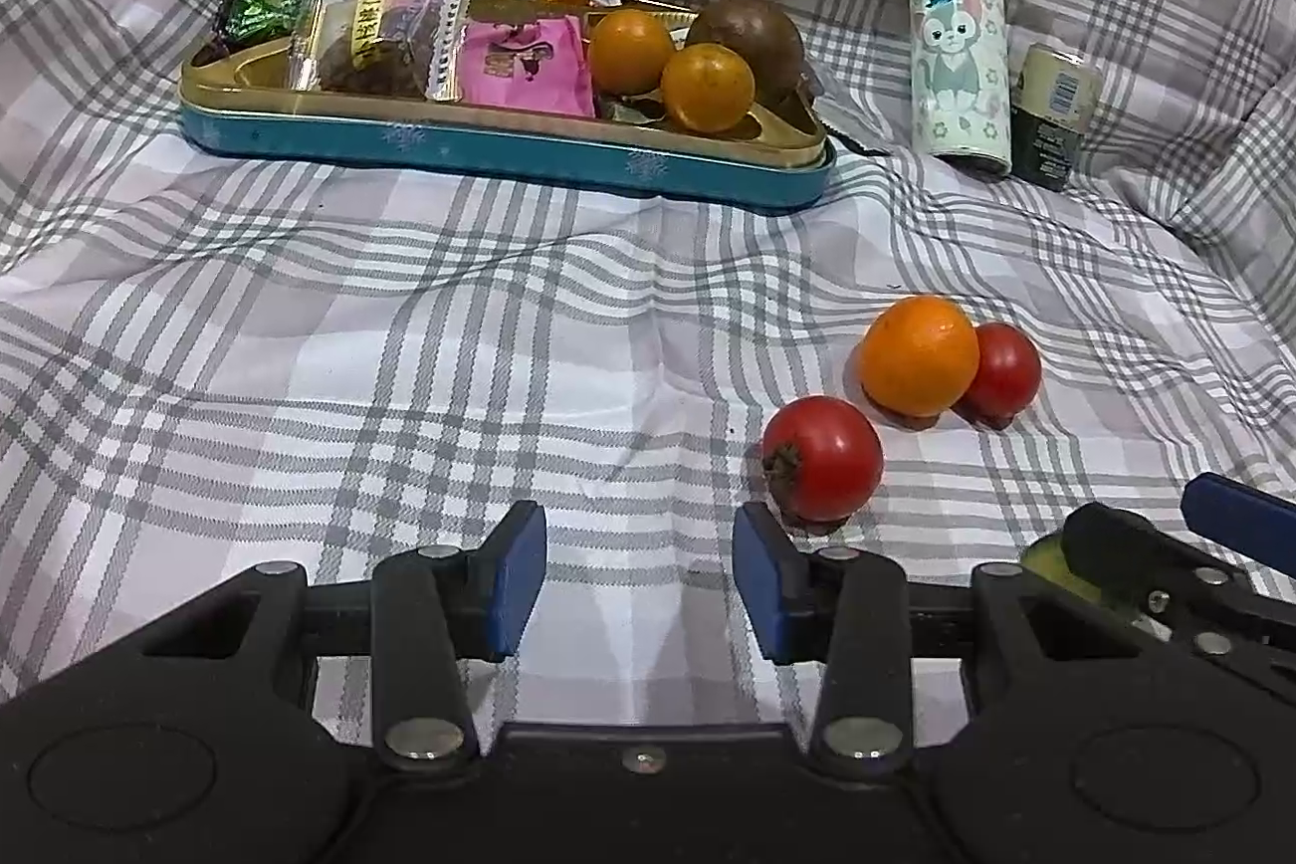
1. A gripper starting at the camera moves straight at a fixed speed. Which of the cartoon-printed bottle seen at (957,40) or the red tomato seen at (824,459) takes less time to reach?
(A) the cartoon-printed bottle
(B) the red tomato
(B)
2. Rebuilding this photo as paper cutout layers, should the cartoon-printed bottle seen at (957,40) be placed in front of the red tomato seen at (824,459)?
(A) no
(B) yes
(A)
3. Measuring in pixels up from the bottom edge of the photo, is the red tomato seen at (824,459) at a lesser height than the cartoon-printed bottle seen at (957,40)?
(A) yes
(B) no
(A)
